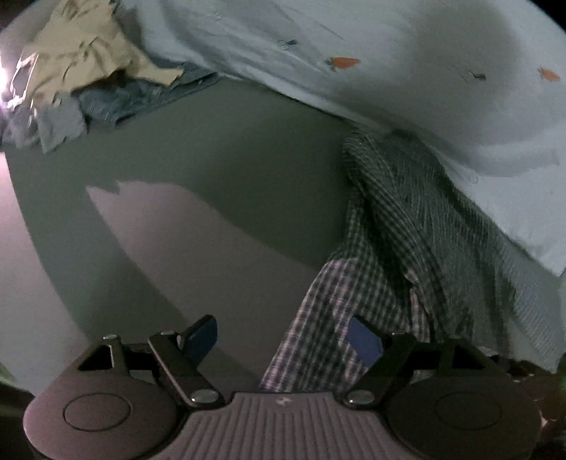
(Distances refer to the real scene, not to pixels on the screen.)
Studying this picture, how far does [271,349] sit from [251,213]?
163mm

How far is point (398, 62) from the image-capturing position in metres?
0.385

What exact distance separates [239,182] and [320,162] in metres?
0.153

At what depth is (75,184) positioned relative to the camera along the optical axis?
270mm

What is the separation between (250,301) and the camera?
0.828 feet

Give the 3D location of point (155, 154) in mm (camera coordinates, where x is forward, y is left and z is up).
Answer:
(335, 184, 143)

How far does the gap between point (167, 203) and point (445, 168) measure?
0.657 metres

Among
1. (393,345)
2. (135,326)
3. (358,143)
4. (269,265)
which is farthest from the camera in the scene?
(358,143)

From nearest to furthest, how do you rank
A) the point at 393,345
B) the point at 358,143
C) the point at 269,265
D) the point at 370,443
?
the point at 370,443, the point at 393,345, the point at 269,265, the point at 358,143

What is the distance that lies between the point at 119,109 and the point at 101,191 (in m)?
0.221

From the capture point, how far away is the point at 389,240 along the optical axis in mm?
322

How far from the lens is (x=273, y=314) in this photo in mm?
251

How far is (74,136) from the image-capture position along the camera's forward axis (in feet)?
1.045

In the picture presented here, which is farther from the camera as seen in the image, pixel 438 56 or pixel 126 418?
pixel 438 56

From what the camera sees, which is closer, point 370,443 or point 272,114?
point 370,443

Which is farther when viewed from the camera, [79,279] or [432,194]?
[432,194]

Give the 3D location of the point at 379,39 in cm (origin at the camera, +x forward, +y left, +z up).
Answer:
(35.9, -18.8, 41.3)

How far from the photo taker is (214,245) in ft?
0.911

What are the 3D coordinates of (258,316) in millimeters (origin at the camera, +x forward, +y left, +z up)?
(246, 22, -60)

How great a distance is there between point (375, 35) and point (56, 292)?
63.6cm

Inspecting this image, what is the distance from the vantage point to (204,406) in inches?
2.24

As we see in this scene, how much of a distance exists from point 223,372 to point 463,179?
0.717 meters

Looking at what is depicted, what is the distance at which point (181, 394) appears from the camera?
0.198ft
